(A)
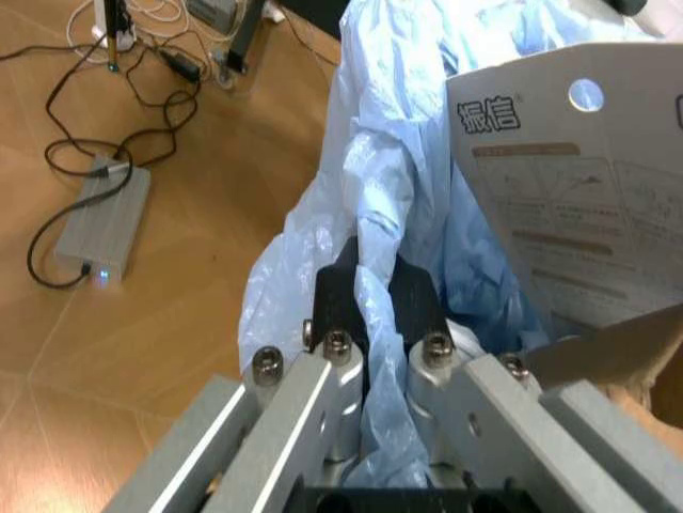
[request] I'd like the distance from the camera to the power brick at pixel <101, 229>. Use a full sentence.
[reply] By my estimate, the power brick at pixel <101, 229> is 82 cm from the camera.
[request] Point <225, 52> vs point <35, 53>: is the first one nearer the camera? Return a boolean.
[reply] false
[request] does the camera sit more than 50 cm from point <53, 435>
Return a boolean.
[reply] true
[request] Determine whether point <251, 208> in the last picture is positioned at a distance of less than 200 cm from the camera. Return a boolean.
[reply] true
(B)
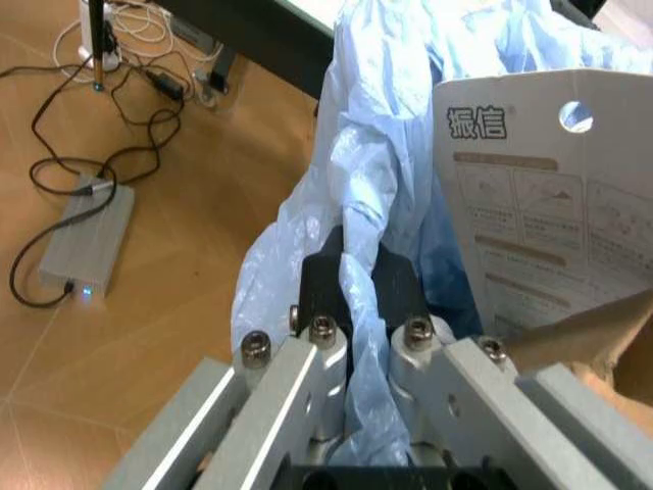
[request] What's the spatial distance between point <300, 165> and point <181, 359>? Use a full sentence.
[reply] As the crow flies, point <300, 165> to point <181, 359> is 76 cm.
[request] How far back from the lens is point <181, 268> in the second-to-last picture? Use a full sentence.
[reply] From the lens, point <181, 268> in the second-to-last picture is about 90 cm away.
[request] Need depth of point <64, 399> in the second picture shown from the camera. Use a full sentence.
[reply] From the lens, point <64, 399> in the second picture shown is about 68 cm away.
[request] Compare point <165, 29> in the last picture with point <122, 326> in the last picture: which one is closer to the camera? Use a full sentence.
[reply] Of point <165, 29> in the last picture and point <122, 326> in the last picture, the camera is closer to point <122, 326> in the last picture.
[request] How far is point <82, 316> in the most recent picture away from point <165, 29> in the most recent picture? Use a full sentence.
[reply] The vector from point <82, 316> in the most recent picture to point <165, 29> in the most recent picture has a length of 105 cm.
